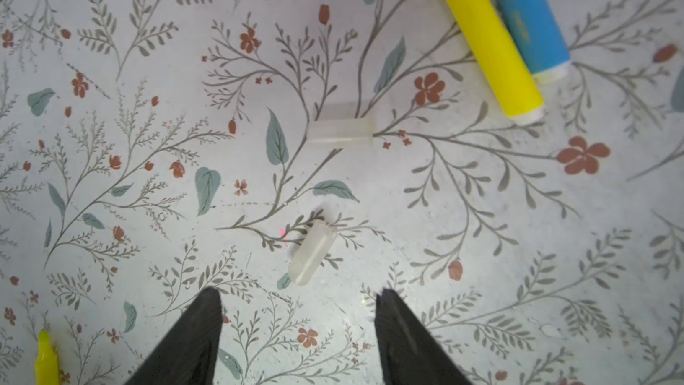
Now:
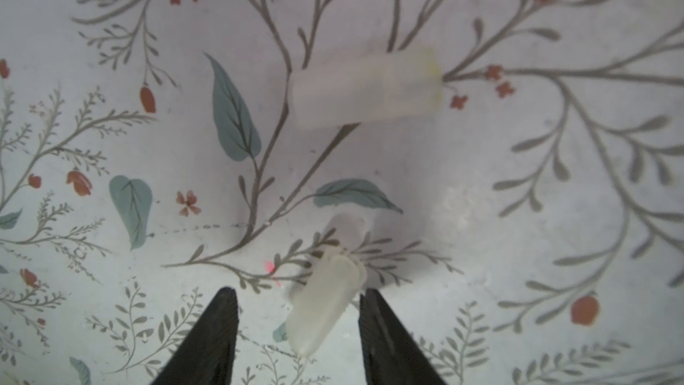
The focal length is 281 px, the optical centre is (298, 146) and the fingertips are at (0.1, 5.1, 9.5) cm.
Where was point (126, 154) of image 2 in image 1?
[212, 155]
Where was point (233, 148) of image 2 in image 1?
[273, 157]
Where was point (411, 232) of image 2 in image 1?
[364, 214]
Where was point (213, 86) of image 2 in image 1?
[269, 124]
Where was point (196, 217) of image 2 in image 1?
[244, 196]
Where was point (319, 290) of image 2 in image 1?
[309, 249]
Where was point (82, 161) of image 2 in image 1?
[183, 156]
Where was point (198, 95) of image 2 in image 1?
[260, 127]
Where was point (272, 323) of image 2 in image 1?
[277, 274]
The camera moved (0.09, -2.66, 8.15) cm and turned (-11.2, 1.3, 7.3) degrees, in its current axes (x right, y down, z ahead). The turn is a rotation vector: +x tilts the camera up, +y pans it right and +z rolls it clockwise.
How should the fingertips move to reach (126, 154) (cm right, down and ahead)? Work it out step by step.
Match in image 1: (212, 155)
Lens distortion: small
Corrected for the turn = (212, 155) rotated by (11.2, -1.3, -7.3) degrees = (202, 111)
Shift in x = 202 - 126 = 76 px
Pixels from centre = 202 - 298 = -96 px
Depth = (focal length * move right - pixels from centre * move ahead) / shift = (281 * 0.09 - (-96) * 8.15) / 76 = (25.29 - (-782.4)) / 76 = 807.69 / 76 = 10.6 cm
Right of the camera = (x - centre x) * depth / focal length = (126 - 298) * 10.6 / 281 = -6.5 cm
Down from the camera = (y - centre y) * depth / focal length = (154 - 146) * 10.6 / 281 = 0.3 cm
From the fingertips = (right, down, depth) - fingertips = (-6.5, 0.3, 10.6) - (0.1, 5.1, 9.5) = (-6.6, -4.8, 1.1) cm
If I closed now, would that point be between the fingertips? no
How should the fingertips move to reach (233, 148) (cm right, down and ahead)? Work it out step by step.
Match in image 1: (273, 157)
Lens distortion: small
Corrected for the turn = (273, 157) rotated by (11.2, -1.3, -7.3) degrees = (264, 105)
Shift in y = 105 - 148 = -43 px
Pixels from centre = 105 - 146 = -41 px
Depth = (focal length * move down - pixels from centre * move ahead) / shift = (281 * (-2.66) - (-41) * 8.15) / (-43) = (-747.46 - (-334.15)) / (-43) = -413.31 / (-43) = 9.6 cm
Right of the camera = (x - centre x) * depth / focal length = (233 - 298) * 9.6 / 281 = -2.2 cm
Down from the camera = (y - centre y) * depth / focal length = (148 - 146) * 9.6 / 281 = 0.1 cm
From the fingertips = (right, down, depth) - fingertips = (-2.2, 0.1, 9.6) - (0.1, 5.1, 9.5) = (-2.3, -5.0, 0.1) cm
If I closed now, would that point be between the fingertips? no
